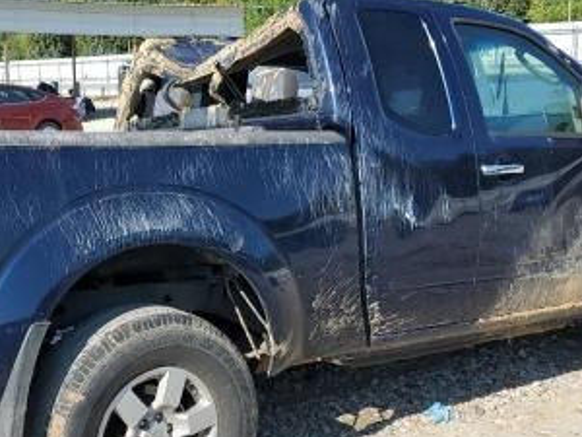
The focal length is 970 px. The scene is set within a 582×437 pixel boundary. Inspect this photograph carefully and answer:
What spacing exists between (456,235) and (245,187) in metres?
1.11

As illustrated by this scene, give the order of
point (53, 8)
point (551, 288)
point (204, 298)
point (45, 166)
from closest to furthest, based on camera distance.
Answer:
point (45, 166)
point (204, 298)
point (551, 288)
point (53, 8)

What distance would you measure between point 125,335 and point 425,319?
1.50 m

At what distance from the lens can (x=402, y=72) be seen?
4343 mm

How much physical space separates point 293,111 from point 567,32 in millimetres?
34848

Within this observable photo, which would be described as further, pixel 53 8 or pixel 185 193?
pixel 53 8

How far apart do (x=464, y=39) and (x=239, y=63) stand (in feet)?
3.73

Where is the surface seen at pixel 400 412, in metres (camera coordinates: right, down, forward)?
(0.56, 0.99, 4.98)

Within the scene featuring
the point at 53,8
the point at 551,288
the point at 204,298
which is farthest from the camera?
the point at 53,8

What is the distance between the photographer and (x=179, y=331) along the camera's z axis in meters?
3.42

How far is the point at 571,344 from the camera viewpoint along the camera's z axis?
621 centimetres

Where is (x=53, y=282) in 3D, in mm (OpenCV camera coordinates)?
(-782, 210, 3149)

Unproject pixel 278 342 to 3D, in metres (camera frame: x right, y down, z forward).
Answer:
(-0.05, 0.49, 3.80)

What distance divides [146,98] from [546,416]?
3.05 m

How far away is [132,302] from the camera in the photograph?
12.0 feet

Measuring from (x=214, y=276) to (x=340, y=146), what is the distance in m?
0.73

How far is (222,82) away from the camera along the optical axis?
5264 mm

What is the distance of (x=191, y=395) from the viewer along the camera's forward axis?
3552 mm

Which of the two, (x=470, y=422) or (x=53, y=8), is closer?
(x=470, y=422)

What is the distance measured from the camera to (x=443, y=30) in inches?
179

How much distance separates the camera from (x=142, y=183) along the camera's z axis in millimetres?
3403

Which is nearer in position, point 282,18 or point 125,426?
point 125,426

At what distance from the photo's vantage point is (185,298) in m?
3.86
